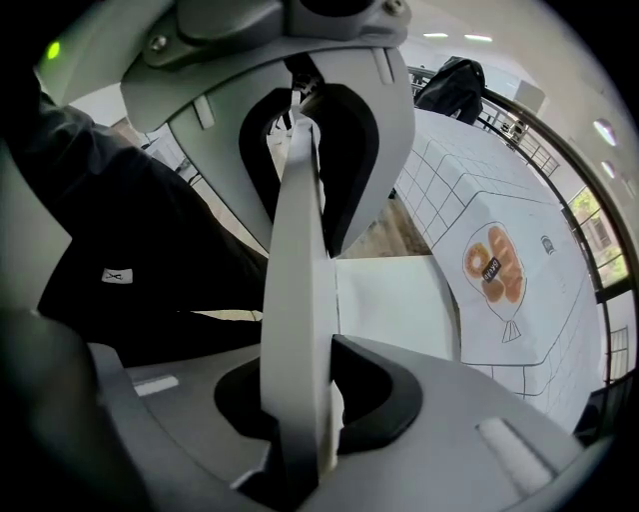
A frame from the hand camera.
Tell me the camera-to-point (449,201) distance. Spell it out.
Two hundred fifty-one millimetres
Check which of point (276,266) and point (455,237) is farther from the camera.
Point (455,237)
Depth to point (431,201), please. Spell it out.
Three hundred seven millimetres
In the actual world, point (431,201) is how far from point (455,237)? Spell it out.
One hundred ten millimetres
